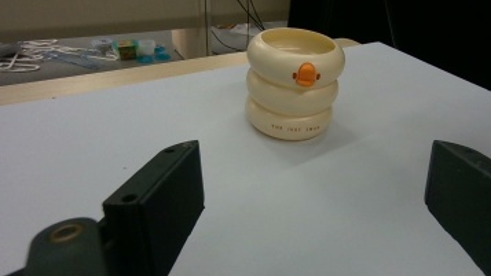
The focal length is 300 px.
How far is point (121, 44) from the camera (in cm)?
195.4
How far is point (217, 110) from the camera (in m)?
0.367
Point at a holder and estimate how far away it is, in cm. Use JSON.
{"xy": [295, 85], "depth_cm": 28.3}
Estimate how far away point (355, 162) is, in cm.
31.8
